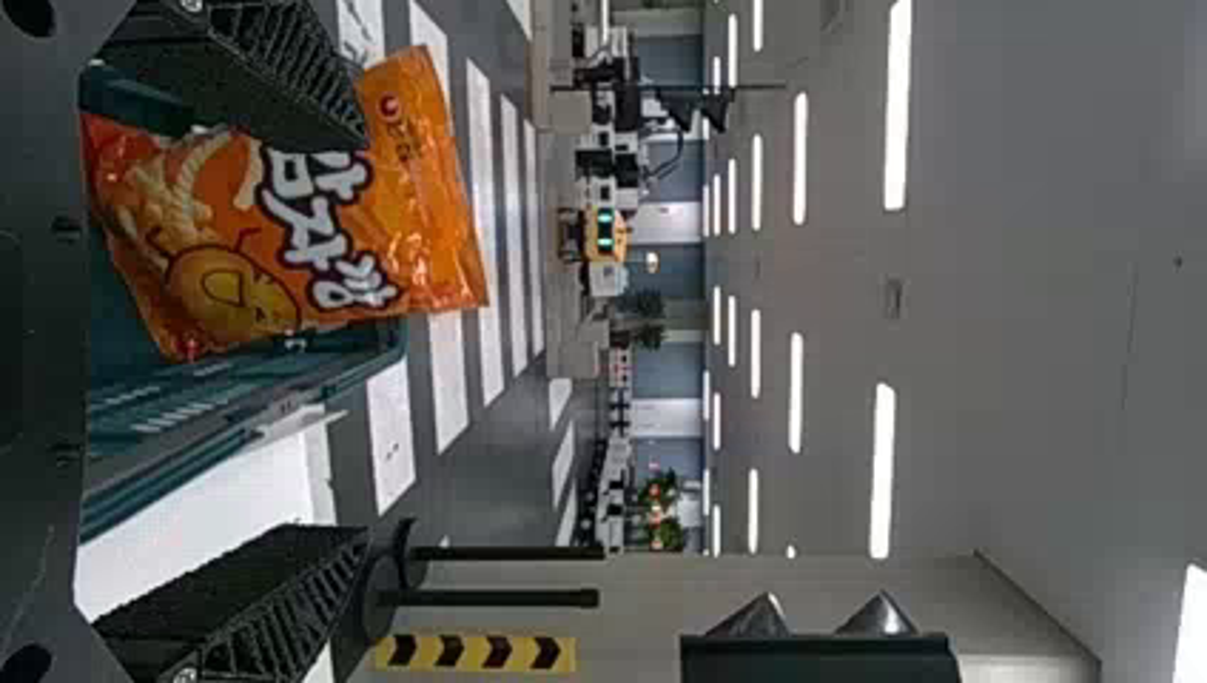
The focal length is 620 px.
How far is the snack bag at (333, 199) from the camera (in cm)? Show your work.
Actual span ≈ 21.7 cm
Edges: (110, 245), (459, 174)
Apparent span = √((459 - 110)² + (245 - 174)²) = 356 px
Distance = focal length · actual span / apparent span = 620 · 21.7 / 356 = 37.8 cm
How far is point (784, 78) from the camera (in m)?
6.737
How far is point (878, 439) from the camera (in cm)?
414.7
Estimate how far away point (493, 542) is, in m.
4.315
